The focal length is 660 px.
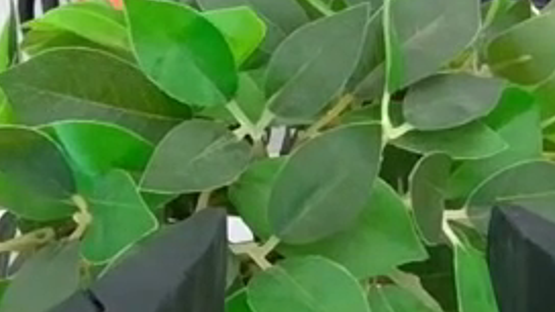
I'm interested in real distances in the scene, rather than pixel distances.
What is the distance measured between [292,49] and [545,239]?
8.8cm

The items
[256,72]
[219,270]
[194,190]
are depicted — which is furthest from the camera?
[256,72]

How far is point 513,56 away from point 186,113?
0.097m

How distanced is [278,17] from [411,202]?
0.220ft

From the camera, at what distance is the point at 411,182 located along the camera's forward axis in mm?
155

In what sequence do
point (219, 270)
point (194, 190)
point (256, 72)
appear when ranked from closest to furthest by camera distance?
point (219, 270) < point (194, 190) < point (256, 72)

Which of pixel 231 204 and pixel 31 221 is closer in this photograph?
pixel 231 204

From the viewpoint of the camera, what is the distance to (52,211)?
0.164 metres

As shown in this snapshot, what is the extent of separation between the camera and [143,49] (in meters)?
0.154

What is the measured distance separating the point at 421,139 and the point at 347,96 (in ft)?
0.072

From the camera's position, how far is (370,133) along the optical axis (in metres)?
0.142

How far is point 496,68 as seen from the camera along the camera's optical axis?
190 millimetres

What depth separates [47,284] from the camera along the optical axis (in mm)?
151

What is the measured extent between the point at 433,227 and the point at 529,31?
0.246 feet

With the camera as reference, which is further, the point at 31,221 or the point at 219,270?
the point at 31,221

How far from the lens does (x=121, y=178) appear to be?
14.1cm

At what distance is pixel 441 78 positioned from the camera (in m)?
0.175

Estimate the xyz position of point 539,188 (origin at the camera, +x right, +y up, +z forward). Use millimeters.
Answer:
(60, -7, 150)

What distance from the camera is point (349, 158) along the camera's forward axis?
0.463ft

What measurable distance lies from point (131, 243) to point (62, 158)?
0.030 meters

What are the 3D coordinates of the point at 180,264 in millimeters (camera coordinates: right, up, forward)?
(-12, -13, 82)

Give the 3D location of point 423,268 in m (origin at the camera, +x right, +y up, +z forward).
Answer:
(0.033, -0.025, 0.149)
